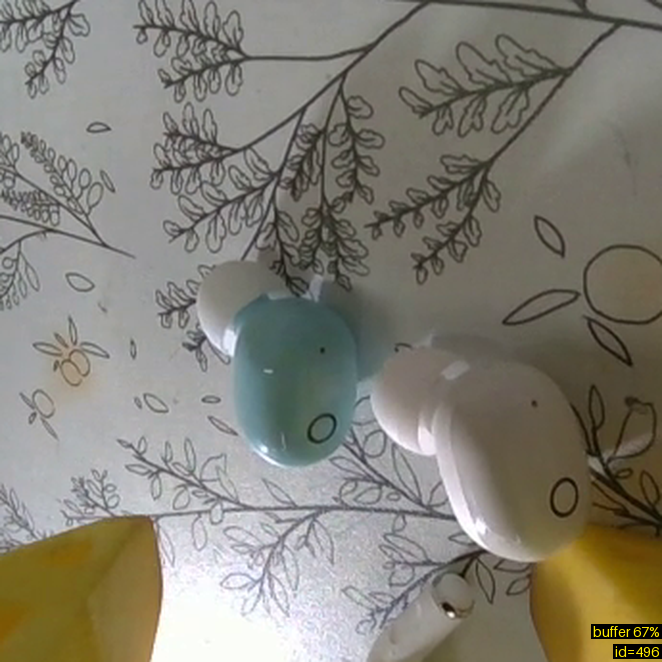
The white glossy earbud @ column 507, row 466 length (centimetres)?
Around 2.6 cm, longest side.
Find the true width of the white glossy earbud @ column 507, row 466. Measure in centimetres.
About 1.6 cm, judging by the image.
